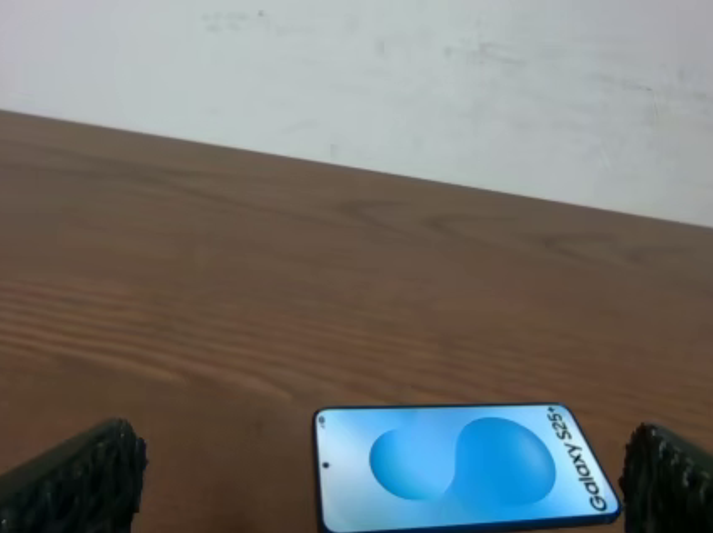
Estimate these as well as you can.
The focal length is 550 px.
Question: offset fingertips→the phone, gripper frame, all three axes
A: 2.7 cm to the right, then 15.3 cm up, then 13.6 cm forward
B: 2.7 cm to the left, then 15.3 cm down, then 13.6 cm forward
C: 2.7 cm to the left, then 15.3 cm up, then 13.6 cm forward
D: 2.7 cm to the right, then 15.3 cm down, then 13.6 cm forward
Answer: D

